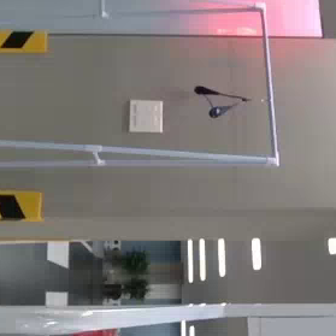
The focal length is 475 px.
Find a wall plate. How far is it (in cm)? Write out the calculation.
Pixel: (147, 116)
Edges: (129, 116), (163, 116)
Apparent size = 163 - 129 = 34 px
True size ~ 12.2 cm
Distance from the camera = focal length * true size / apparent size = 475 * 12.2 / 34 = 170.4 cm
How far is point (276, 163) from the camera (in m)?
1.449
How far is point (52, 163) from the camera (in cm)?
158.8
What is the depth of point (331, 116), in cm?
171.8
